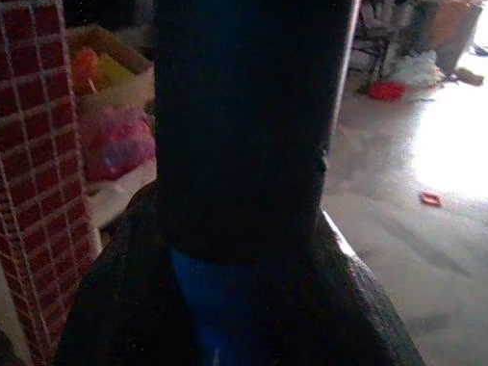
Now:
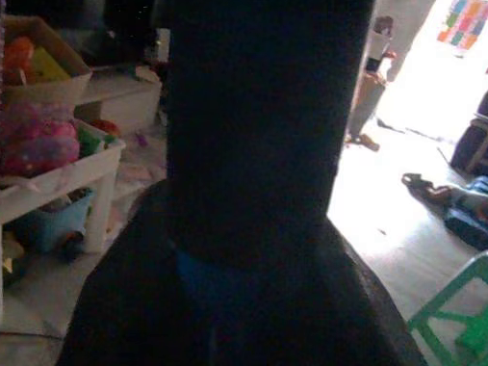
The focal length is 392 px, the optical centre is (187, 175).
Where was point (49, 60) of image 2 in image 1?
[113, 63]
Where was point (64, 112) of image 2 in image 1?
[135, 111]
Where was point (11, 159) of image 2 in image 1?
[95, 165]
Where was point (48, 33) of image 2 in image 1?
[107, 37]
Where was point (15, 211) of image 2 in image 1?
[108, 213]
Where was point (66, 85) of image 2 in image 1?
[132, 84]
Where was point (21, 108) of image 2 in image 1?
[96, 115]
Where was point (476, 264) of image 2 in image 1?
out of view
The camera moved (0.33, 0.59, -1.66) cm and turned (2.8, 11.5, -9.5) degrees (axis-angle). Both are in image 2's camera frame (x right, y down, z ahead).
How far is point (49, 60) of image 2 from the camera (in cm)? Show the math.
Match in image 1: (113, 63)
Lens distortion: small
Corrected for the turn = (113, 63) rotated by (-2.8, -11.5, 9.5) degrees = (49, 60)
Parallax in x = 49 − 49 = 0 px, too small to triangulate
Depth ≈ 113.7 cm
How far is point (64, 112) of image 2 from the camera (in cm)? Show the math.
Match in image 1: (135, 111)
Lens distortion: small
Corrected for the turn = (135, 111) rotated by (-2.8, -11.5, 9.5) degrees = (63, 113)
Parallax in x = 63 − 64 = -1 px, too small to triangulate
Depth ≈ 96.7 cm
